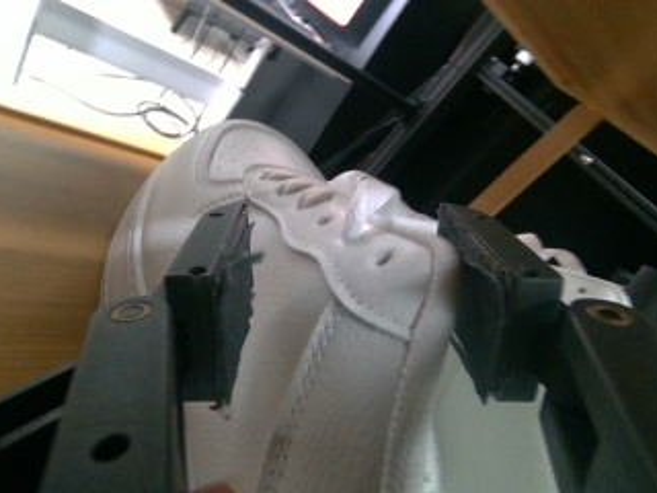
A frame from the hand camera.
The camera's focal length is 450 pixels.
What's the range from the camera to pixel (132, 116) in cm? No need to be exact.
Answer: 194
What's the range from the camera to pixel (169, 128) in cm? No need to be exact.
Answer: 209
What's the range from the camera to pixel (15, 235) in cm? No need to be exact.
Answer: 16
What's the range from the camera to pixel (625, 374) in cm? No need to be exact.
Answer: 6
